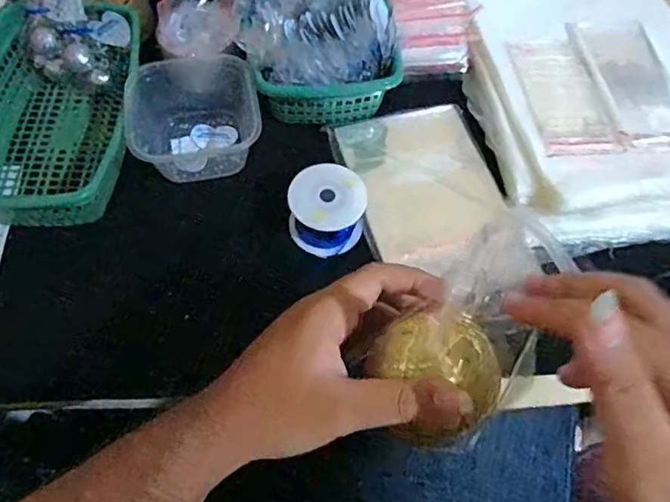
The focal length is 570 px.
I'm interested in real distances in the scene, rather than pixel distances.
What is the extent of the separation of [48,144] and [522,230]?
0.465 meters

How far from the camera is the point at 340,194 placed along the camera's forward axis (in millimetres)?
494

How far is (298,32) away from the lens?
0.531 m

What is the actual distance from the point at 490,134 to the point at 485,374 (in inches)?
12.22

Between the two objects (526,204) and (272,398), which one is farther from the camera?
(526,204)

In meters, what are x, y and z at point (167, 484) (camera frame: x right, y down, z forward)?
(-0.087, 0.119, 0.303)

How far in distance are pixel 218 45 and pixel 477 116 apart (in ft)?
0.881

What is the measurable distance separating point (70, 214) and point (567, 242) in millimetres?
448

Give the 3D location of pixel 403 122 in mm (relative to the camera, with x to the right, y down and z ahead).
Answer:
(72, -138, 596)

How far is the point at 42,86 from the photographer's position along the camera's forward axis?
595 millimetres

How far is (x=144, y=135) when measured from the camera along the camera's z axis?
54.4cm

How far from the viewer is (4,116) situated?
0.563m

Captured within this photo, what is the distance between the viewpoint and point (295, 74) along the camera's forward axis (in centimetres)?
50.9

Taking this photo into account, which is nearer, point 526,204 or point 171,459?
point 171,459

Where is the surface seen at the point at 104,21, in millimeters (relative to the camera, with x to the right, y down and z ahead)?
(-220, -221, 528)

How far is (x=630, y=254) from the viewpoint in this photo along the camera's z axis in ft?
1.698

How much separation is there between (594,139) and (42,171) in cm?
53.1

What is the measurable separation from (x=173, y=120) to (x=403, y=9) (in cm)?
27.2

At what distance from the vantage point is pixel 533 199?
0.520m

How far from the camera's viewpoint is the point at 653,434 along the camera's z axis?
8.13 inches
